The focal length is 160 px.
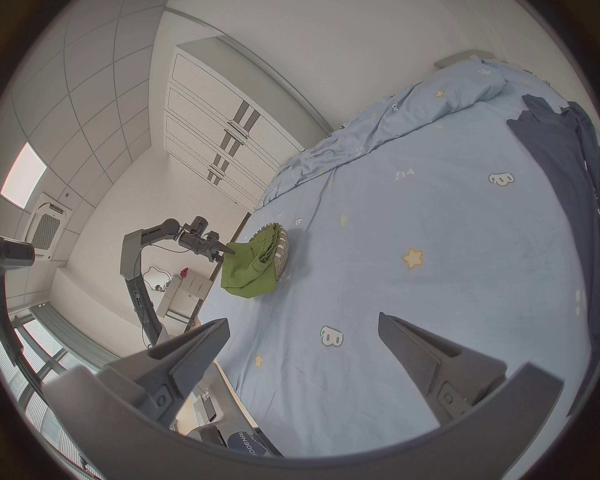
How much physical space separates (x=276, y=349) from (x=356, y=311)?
0.22m

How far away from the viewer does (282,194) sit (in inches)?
40.68

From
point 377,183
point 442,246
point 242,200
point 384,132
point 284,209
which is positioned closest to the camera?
point 442,246

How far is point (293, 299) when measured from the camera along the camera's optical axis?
1.313 feet

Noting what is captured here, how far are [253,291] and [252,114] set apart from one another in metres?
1.37

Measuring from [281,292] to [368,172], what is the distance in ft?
1.51

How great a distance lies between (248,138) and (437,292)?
1.68m

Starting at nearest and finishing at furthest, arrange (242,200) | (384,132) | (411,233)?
(411,233)
(384,132)
(242,200)

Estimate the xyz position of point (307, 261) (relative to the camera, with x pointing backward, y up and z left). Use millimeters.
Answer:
(-450, -58, -22)

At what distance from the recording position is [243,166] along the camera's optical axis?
66.50 inches

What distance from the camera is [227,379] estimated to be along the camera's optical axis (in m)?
0.39

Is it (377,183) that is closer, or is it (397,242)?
(397,242)

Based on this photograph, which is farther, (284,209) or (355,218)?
(284,209)

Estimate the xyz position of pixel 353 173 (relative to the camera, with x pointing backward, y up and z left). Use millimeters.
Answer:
(-536, 239, -192)

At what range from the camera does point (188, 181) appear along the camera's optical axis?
275.2 cm

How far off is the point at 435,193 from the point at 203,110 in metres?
1.85

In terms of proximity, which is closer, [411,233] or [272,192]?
[411,233]

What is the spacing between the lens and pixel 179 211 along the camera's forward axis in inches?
108.67

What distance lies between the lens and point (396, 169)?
382 mm

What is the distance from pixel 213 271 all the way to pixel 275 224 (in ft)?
11.03

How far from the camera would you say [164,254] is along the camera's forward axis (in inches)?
106.39

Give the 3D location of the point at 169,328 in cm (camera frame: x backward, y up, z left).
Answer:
(-246.2, -176.3, 260.8)

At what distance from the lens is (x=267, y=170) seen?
1631mm
